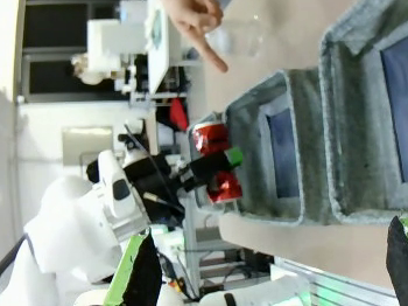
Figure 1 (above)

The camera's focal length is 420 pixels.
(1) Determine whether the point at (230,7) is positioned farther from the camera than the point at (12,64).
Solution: No
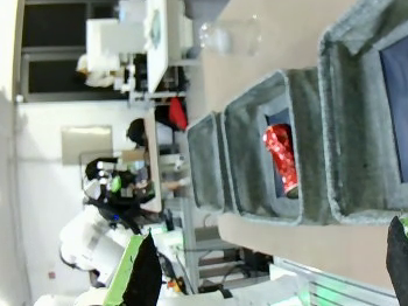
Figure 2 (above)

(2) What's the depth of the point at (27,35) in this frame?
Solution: 548 centimetres
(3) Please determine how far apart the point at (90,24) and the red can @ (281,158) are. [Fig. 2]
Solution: 538 centimetres
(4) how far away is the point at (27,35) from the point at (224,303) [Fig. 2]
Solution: 550 centimetres
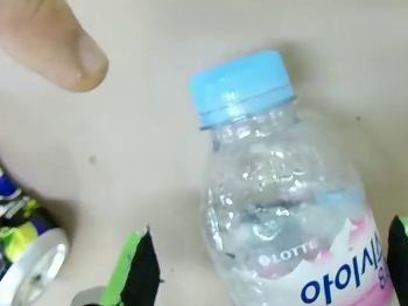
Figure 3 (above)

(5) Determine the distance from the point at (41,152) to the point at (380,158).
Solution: 15 centimetres
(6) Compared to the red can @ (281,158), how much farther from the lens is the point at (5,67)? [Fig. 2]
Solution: 452 centimetres
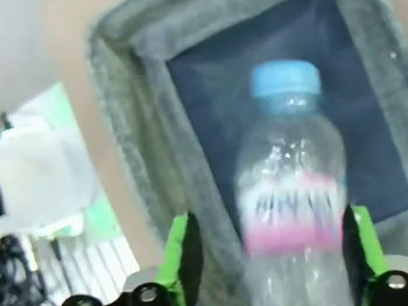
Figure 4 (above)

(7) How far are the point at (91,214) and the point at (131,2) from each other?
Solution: 39 centimetres
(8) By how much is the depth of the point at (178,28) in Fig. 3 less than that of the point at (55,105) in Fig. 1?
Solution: 563 centimetres
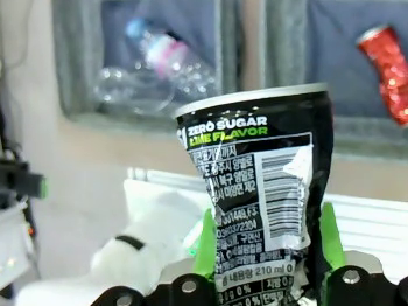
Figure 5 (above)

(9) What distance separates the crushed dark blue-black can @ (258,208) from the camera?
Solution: 11 centimetres
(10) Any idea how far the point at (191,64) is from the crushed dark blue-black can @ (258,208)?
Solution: 52 centimetres
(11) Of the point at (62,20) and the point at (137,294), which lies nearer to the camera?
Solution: The point at (137,294)
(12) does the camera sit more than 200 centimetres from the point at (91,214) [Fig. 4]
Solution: No
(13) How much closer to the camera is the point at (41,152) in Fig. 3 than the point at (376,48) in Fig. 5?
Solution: 26 centimetres
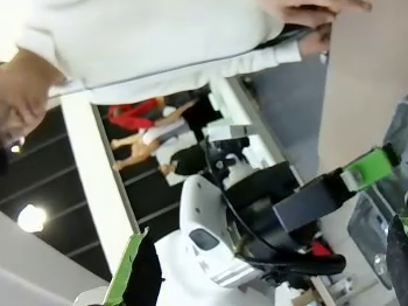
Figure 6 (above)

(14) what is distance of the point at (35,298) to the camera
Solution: 265 centimetres
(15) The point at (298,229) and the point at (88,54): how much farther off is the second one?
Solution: 42 centimetres
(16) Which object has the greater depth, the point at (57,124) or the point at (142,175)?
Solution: The point at (142,175)
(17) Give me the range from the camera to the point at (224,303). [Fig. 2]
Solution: 101 centimetres
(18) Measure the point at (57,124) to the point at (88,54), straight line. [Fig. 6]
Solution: 567 centimetres
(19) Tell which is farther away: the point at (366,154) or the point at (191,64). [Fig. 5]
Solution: The point at (191,64)
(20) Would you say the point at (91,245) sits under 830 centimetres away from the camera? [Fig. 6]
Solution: Yes
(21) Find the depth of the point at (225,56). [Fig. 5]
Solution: 53 centimetres
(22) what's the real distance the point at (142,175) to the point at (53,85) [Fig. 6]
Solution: 651 centimetres
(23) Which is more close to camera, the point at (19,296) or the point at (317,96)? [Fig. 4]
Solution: The point at (317,96)
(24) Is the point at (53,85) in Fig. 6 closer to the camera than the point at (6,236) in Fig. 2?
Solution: Yes
